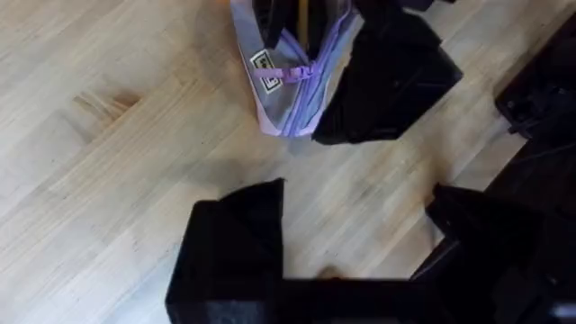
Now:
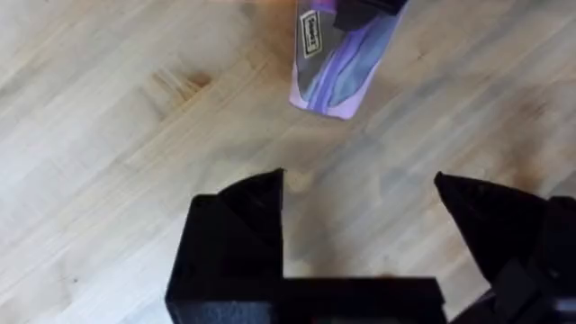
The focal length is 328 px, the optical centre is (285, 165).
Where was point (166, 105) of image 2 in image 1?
[93, 127]
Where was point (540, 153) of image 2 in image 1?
[449, 144]
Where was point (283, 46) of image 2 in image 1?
[210, 62]
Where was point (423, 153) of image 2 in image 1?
[350, 153]
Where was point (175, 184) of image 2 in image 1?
[109, 208]
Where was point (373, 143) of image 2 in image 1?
[305, 148]
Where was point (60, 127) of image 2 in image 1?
out of view
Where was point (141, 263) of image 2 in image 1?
[76, 295]
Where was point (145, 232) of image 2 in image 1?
[78, 262]
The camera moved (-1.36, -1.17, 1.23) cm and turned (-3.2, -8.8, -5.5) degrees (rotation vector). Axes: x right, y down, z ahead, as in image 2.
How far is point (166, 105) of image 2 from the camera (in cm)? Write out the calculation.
In image 1: (93, 127)
Lens distortion: small
Corrected for the turn = (93, 127) rotated by (3.2, 8.8, 5.5) degrees = (159, 97)
Shift in y = 97 - 105 = -8 px, too small to triangulate
Depth by eye ≈ 35.8 cm
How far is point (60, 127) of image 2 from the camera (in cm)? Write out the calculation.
In image 1: out of view, so can't triangulate
Depth by eye ≈ 35.7 cm
